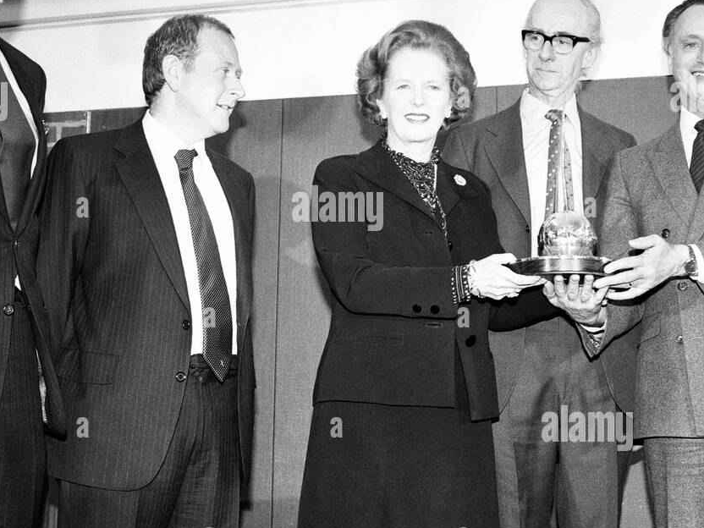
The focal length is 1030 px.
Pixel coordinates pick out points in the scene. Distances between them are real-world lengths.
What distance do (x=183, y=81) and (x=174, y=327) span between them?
0.68 metres

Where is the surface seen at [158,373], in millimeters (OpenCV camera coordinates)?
(-453, 256, 2406)

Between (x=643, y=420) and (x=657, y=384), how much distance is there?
9 centimetres

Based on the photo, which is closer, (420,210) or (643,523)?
(420,210)

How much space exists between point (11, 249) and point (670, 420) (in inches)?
61.9

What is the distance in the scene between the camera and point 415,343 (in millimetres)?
2451

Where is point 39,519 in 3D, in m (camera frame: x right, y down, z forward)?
(-0.76, 0.62, 2.49)

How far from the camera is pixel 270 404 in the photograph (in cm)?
358

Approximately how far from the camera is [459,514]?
2.41m

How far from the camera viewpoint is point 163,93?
8.94 ft

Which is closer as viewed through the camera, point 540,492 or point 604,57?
point 540,492

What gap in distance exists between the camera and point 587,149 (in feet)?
9.19

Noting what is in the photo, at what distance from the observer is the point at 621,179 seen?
2.68 meters

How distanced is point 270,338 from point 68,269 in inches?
47.8

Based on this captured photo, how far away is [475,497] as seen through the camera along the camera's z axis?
7.97ft

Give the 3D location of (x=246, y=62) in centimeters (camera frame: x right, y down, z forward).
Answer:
(-38, -73, 373)

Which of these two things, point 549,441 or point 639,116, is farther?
point 639,116

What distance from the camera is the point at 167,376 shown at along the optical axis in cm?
240

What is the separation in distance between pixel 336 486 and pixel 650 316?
885mm

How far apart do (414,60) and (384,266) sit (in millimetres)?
562

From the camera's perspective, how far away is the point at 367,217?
100 inches
